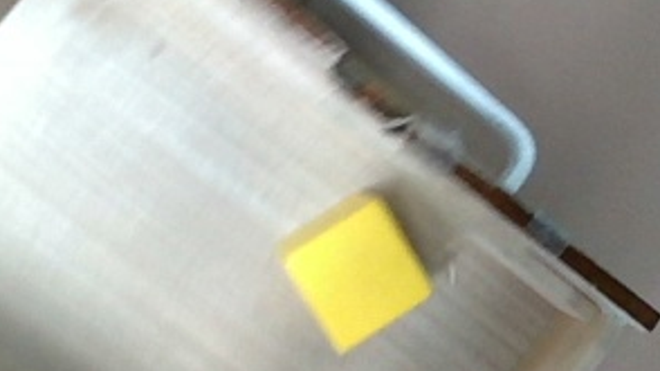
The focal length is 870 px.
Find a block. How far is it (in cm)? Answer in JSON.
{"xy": [353, 275], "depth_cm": 38.0}
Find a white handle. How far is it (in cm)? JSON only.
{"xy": [387, 25], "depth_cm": 40.7}
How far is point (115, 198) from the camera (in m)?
0.400
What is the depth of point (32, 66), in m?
0.387
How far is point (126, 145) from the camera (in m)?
0.400
